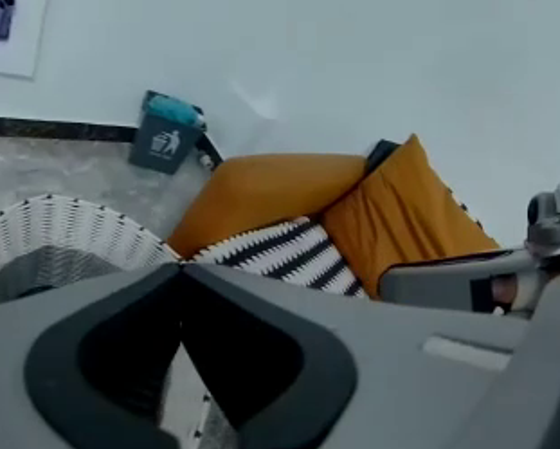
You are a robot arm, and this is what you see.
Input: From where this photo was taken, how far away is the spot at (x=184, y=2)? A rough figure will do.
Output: From where the picture was taken, the spot at (x=184, y=2) is about 0.63 meters away.
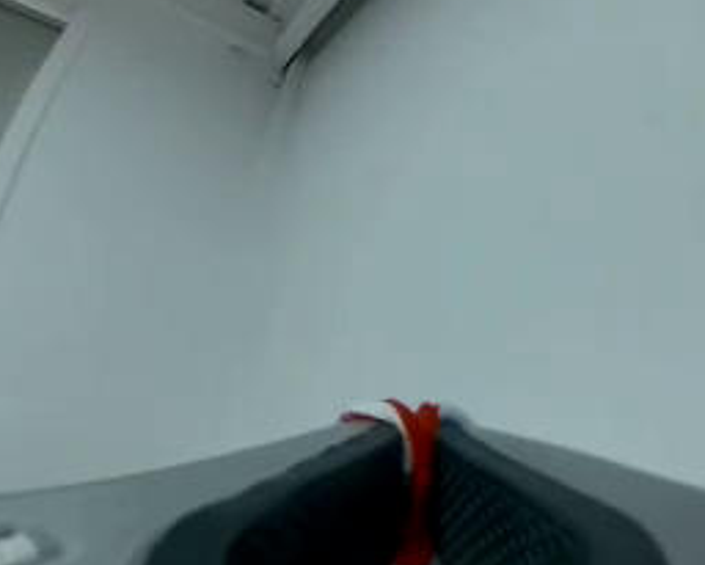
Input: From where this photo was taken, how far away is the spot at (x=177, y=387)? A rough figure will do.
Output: From where the picture was taken, the spot at (x=177, y=387) is about 1.60 meters away.
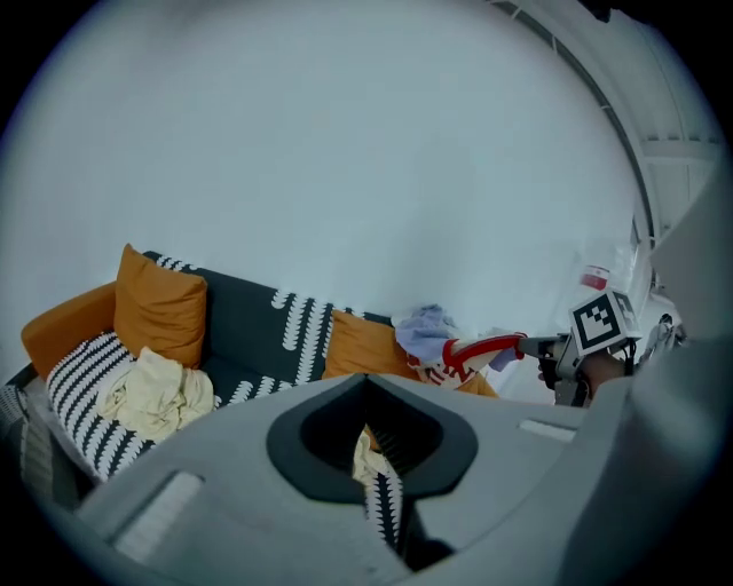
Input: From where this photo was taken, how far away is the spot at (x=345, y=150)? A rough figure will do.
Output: From where the picture was taken, the spot at (x=345, y=150) is about 0.44 meters away.
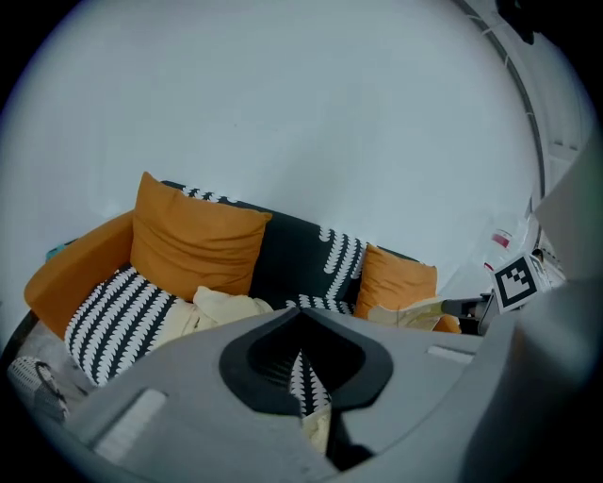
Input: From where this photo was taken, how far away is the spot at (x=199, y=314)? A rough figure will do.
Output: From where the picture was taken, the spot at (x=199, y=314) is about 0.29 meters away.
